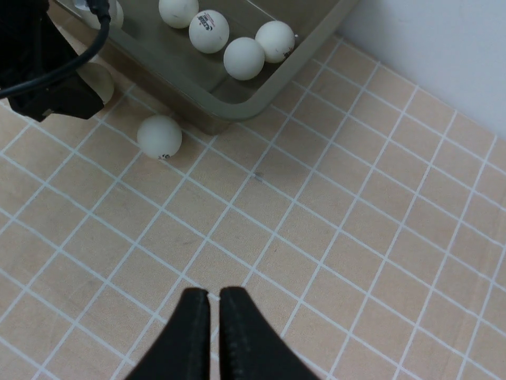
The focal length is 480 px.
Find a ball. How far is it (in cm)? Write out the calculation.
Position in the image: (209, 28)
Endpoints: (188, 31), (229, 31)
Size in the image = 229 − 188 = 41 px
Real size ≈ 4.0 cm
Distance from the camera = focal length × real size ÷ size in the image = 480 × 4.0 ÷ 41 = 46.8 cm
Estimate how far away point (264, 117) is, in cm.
47.5
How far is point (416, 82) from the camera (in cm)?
52.3
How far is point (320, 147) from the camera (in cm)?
47.1
